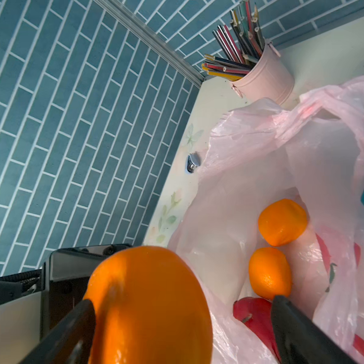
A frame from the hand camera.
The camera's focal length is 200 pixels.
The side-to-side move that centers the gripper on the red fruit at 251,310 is 10 cm right.
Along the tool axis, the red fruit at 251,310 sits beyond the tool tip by 13 cm.
